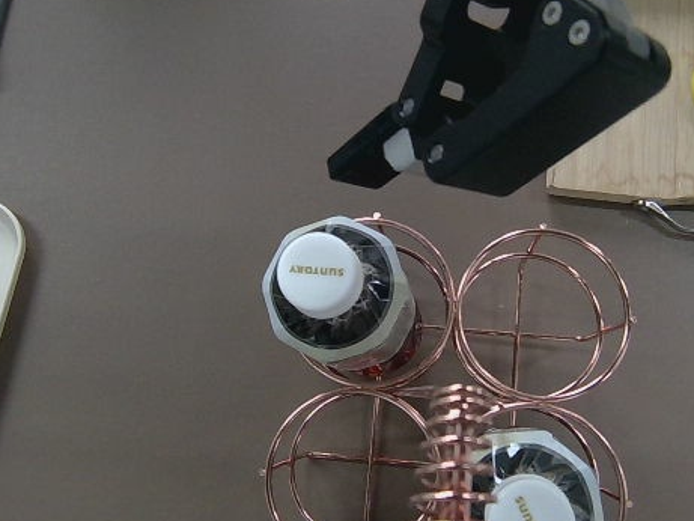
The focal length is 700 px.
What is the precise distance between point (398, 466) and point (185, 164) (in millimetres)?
253

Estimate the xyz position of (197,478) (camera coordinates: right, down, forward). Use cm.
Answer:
(-9.5, 13.9, 45.2)

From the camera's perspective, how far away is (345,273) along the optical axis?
0.257 meters

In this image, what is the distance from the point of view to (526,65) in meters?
0.157

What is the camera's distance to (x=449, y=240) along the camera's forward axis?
48.2 centimetres

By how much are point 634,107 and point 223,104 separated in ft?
1.265

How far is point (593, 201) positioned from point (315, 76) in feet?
0.719

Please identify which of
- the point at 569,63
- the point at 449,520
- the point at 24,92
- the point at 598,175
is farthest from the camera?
the point at 24,92

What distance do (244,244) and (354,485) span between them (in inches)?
6.96

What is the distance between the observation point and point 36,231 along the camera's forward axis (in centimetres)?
49.4

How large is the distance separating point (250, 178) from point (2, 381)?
0.211m

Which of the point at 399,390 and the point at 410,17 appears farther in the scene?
the point at 410,17

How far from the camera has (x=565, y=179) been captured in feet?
1.570

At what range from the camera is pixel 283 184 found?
496 millimetres

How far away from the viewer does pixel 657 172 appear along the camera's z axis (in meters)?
0.479

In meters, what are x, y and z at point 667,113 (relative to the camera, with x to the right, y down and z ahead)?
(0.228, -0.105, 0.489)

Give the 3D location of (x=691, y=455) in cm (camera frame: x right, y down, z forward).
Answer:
(22.5, 12.7, 44.4)

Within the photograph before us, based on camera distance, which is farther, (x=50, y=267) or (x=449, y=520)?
(x=50, y=267)

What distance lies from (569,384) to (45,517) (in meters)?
0.346

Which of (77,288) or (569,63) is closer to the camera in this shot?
(569,63)

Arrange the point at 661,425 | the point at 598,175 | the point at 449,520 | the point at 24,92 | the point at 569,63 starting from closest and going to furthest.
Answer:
the point at 569,63, the point at 449,520, the point at 661,425, the point at 598,175, the point at 24,92

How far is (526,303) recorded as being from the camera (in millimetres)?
471

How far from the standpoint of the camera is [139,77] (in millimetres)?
518
